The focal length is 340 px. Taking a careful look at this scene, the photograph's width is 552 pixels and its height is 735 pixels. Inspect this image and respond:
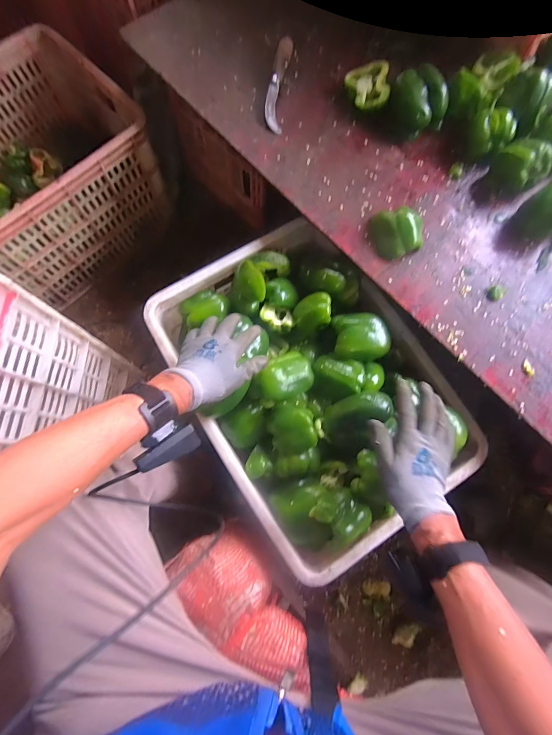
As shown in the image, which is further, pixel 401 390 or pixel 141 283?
pixel 141 283

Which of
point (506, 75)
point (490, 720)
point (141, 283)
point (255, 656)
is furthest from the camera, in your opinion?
point (141, 283)

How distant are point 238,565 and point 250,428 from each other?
7.78 inches

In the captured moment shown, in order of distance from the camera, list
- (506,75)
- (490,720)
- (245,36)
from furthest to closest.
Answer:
(245,36), (506,75), (490,720)

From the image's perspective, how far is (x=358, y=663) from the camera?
722 mm

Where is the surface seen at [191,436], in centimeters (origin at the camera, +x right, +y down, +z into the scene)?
(-9.2, 7.5, 37.8)

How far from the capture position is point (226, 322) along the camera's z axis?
47.4 cm

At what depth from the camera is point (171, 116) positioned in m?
0.820

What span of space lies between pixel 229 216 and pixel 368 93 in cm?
61.5

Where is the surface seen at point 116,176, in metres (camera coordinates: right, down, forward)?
(-0.348, -0.416, 0.751)

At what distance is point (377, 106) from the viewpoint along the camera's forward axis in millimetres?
602

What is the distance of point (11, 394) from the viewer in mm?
400

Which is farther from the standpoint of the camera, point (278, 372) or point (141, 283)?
point (141, 283)

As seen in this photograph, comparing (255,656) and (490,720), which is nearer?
(490,720)

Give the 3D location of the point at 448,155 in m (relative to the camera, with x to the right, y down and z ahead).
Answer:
(0.308, -0.380, 0.615)

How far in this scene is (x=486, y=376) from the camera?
0.508 meters

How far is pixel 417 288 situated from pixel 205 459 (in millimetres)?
506

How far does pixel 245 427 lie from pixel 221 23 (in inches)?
31.26

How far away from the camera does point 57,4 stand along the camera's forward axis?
92.7cm

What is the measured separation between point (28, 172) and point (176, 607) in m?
1.079

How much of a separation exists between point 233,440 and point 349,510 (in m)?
0.201

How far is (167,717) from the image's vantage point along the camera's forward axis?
0.821 ft

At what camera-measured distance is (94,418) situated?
0.972 ft
